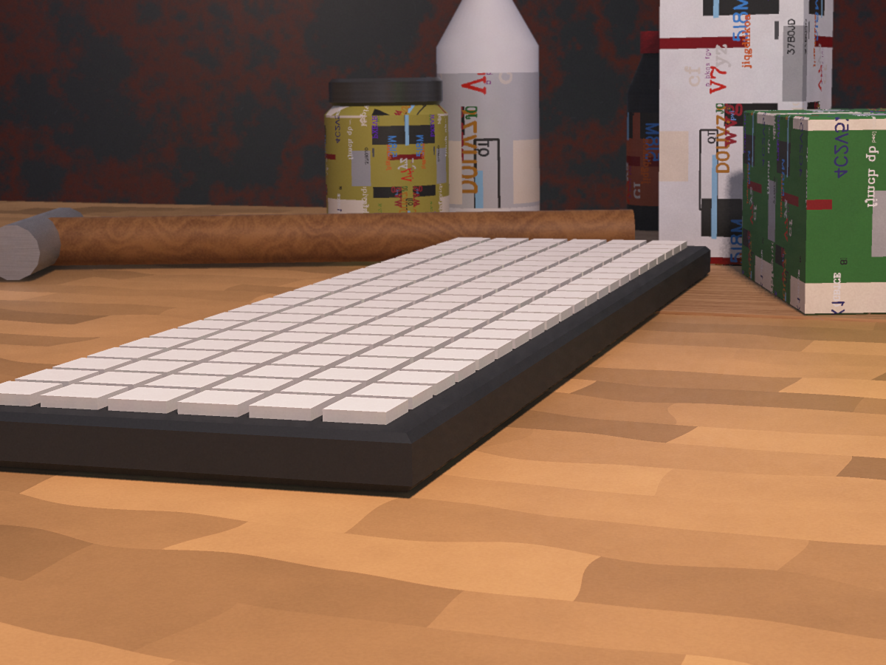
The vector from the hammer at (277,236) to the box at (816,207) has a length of 12.0 inches.
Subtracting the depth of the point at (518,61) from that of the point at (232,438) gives -24.2 inches.
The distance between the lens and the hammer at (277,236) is 33.7 inches.
